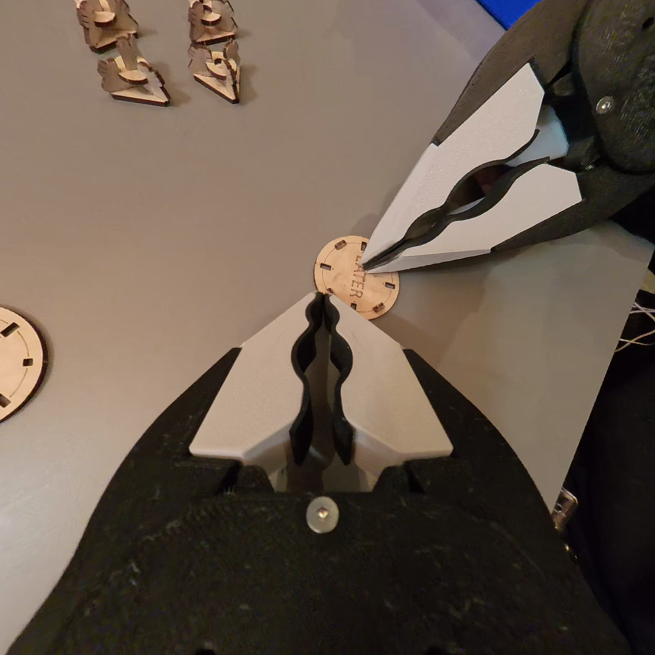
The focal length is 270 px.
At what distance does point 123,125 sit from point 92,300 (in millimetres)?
101

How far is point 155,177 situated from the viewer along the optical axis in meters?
0.15

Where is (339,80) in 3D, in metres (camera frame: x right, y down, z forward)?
(0.009, -0.177, 0.197)

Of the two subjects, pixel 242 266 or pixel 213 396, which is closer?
pixel 213 396

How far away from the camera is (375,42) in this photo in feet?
0.70

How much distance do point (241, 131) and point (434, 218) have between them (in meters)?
0.14

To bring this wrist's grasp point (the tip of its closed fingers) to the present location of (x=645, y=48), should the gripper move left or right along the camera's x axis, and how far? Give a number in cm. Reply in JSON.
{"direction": "right", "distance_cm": 11.6}

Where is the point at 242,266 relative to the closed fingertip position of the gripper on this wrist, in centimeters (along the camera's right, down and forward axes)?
(-4.6, -1.8, -0.3)

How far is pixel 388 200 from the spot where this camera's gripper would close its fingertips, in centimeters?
8.7

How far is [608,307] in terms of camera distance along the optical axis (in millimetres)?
212

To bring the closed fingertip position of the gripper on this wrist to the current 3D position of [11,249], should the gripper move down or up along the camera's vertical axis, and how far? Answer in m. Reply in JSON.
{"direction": "up", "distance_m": 0.021}

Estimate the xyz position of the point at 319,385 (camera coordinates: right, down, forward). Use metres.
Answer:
(-0.004, 0.031, 0.145)

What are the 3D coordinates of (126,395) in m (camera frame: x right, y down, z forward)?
(-0.090, 0.031, 0.123)

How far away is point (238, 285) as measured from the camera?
147 mm

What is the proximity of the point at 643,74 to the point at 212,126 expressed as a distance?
19.9 cm

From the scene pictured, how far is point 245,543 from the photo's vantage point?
46mm

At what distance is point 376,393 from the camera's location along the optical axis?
80 mm

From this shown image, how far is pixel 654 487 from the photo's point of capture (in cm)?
16.7

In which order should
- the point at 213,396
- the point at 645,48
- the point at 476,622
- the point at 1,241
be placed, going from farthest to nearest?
1. the point at 1,241
2. the point at 645,48
3. the point at 213,396
4. the point at 476,622

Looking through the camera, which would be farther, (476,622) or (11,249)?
(11,249)

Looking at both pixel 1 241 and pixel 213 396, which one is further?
pixel 1 241

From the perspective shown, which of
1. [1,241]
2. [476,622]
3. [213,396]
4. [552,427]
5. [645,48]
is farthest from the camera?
[552,427]

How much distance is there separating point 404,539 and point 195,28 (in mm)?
263

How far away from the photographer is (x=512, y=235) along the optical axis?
5.31 inches

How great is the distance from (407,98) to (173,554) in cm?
28.2

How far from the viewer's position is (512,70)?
4.30 inches

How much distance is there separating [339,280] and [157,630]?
0.468ft
